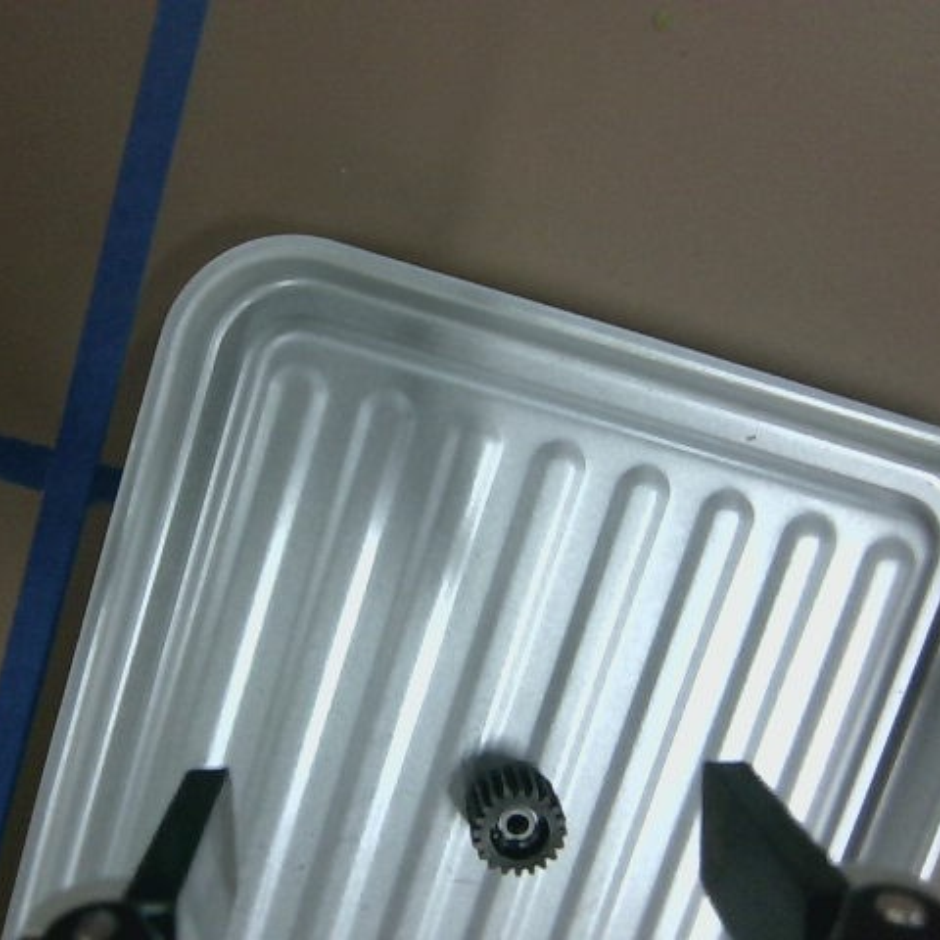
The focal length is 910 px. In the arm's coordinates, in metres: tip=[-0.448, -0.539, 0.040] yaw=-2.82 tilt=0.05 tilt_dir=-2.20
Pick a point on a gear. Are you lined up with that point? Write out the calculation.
Gear: at (516, 813)
Going straight down, the gripper lands at: (438, 702)
Error right in the image ≈ 0.016 m
Error up in the image ≈ -0.024 m
Image right, in the arm's axes = (cos(yaw), sin(yaw)) = (cos(-2.82), sin(-2.82)) = (-0.949, -0.316)
Image up, in the arm's axes = (-sin(yaw), cos(yaw)) = (0.316, -0.949)
Move = error right · image right + error up · image up = 0.016 · (-0.949, -0.316) + (-0.024) · (0.316, -0.949) = (-0.023, 0.018) m
Target = tip + move = (-0.448, -0.539) + (-0.023, 0.018) = (-0.471, -0.521) m
Distance to move = √((-0.023)² + 0.018²) = 0.029 m
Lined up (within 0.02 m)? 0.029 ≥ 0.02, so no
